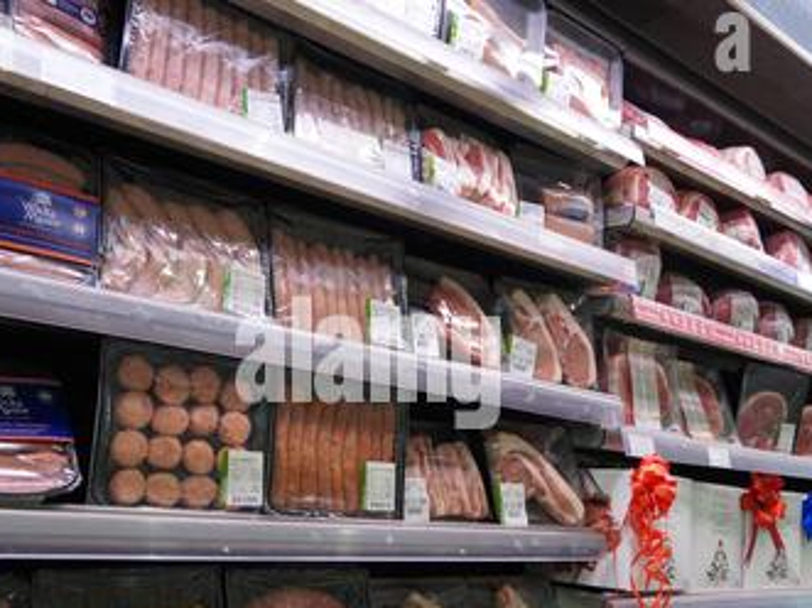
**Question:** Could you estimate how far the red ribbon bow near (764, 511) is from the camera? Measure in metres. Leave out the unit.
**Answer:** 1.73

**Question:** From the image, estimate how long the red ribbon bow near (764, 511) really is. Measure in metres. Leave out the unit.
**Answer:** 0.16

